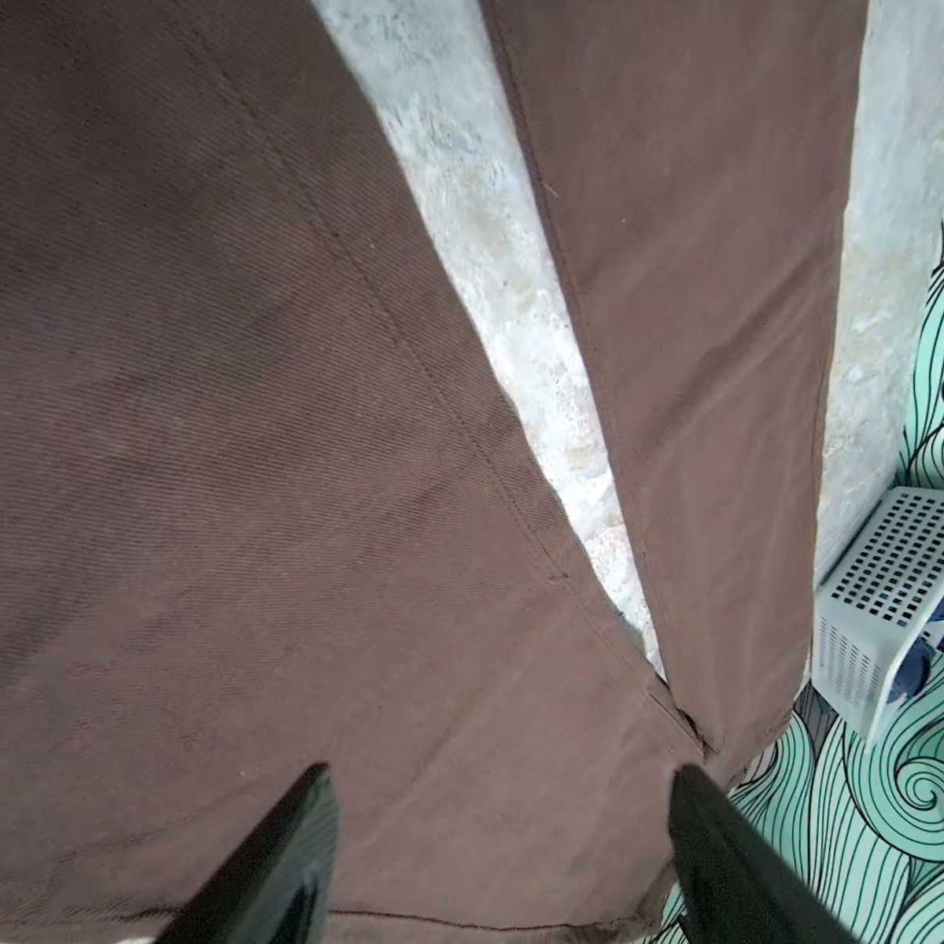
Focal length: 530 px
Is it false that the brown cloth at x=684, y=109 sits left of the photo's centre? Yes.
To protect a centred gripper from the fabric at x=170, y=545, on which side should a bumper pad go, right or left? Left.
